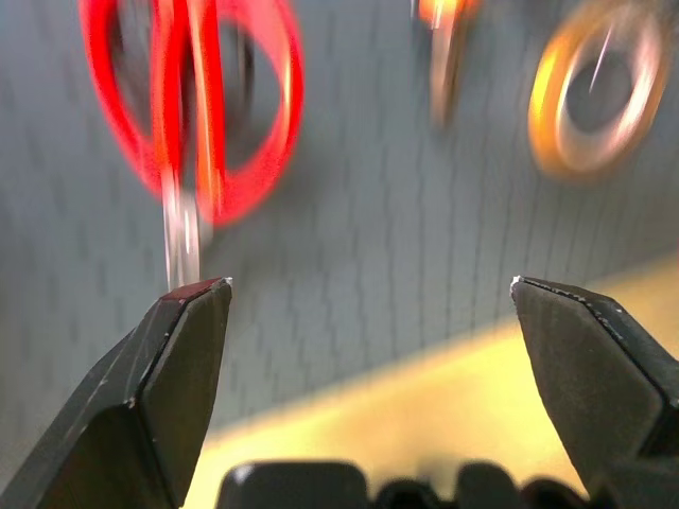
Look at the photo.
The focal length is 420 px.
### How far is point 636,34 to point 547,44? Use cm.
5.0 cm

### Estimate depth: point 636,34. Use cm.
26.1 cm

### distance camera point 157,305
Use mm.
78 mm

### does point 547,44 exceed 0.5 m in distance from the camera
Nope

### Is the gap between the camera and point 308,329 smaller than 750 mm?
Yep

